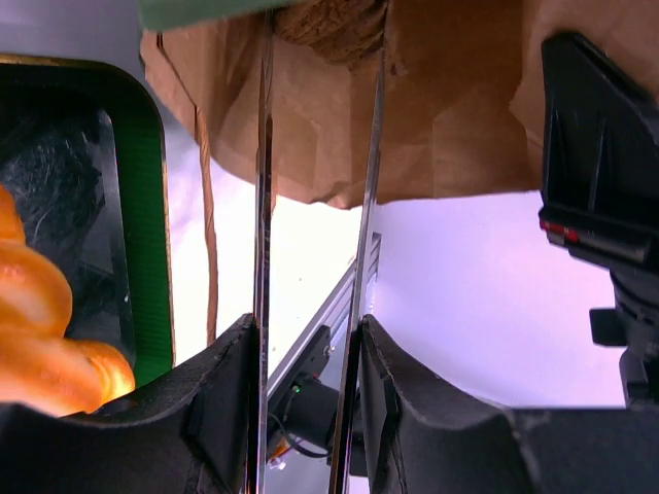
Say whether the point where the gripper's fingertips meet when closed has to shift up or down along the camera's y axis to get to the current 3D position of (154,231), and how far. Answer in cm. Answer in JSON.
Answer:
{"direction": "up", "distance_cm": 3.4}

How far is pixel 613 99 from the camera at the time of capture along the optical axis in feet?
0.517

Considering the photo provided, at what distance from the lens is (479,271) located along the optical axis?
610mm

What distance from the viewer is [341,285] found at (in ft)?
1.839

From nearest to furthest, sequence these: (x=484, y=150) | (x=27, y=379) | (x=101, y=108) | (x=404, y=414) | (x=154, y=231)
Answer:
(x=404, y=414) < (x=27, y=379) < (x=101, y=108) < (x=154, y=231) < (x=484, y=150)

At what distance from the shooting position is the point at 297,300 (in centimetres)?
43.2

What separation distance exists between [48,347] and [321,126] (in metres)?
0.170

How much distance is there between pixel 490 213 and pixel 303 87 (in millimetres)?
413

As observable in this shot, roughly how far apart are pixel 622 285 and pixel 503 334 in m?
0.466

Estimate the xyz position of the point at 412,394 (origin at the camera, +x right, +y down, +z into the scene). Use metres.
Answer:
(0.014, 0.027, 0.075)

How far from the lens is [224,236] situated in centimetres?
28.2

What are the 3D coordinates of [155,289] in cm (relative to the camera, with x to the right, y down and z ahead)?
(-9.4, 2.1, 21.0)

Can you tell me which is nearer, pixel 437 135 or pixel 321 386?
pixel 437 135

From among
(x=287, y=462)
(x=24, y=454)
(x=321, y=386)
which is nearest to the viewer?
(x=24, y=454)

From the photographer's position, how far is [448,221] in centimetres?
58.9

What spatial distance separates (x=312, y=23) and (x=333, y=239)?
12.27 inches

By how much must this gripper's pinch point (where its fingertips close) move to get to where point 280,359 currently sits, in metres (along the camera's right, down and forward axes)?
(-0.052, 0.095, 0.289)

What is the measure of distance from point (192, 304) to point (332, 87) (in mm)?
165

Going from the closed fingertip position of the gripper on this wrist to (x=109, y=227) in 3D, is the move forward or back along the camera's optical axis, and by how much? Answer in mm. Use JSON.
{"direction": "forward", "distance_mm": 43}

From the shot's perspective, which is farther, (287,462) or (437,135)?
(287,462)

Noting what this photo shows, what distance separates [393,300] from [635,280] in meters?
0.531

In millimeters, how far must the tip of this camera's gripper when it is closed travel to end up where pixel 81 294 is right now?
118

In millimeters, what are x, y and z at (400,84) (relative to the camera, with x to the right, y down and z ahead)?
(34, -88, 213)

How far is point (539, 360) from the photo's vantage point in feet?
2.115

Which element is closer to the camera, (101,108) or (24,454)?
(24,454)

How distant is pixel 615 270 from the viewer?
19.1cm

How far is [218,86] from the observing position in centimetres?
16.3
